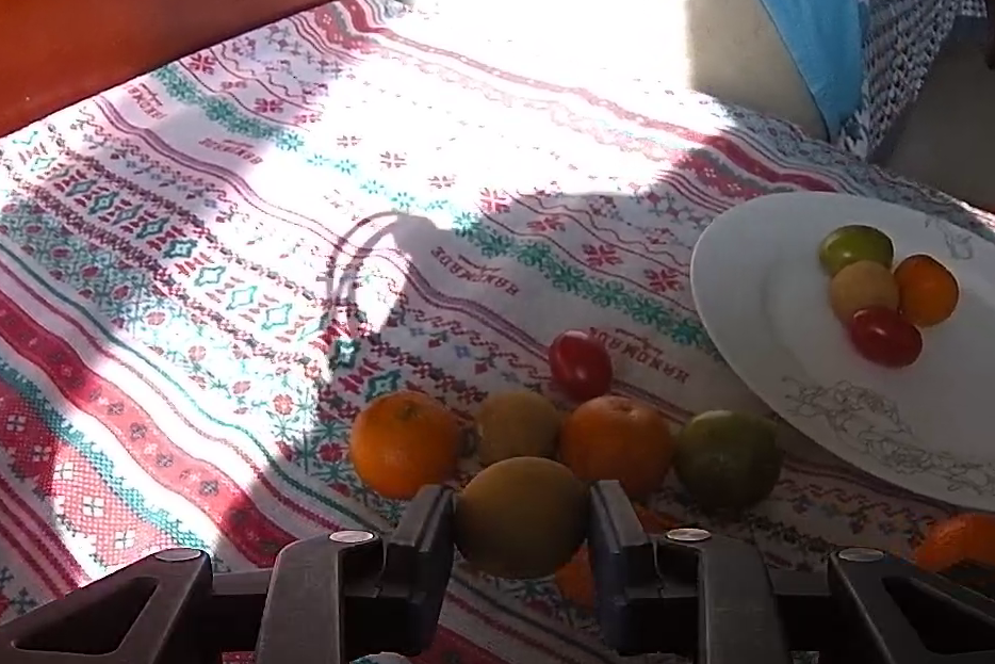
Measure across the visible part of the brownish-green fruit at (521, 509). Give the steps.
Real size: about 2.2 cm
Edges: (519, 579), (523, 459)
Apparent size = sqrt((523 - 519)^2 + (579 - 459)^2) = 120 px
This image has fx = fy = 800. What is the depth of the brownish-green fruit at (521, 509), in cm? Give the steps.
Depth = focal length * real size / apparent size = 800 * 2.2 / 120 = 14.7 cm
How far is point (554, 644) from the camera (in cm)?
19.0
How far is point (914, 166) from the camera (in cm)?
129.9
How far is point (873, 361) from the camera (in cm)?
29.0
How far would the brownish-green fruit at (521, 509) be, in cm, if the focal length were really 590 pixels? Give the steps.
Depth = focal length * real size / apparent size = 590 * 2.2 / 120 = 10.8 cm
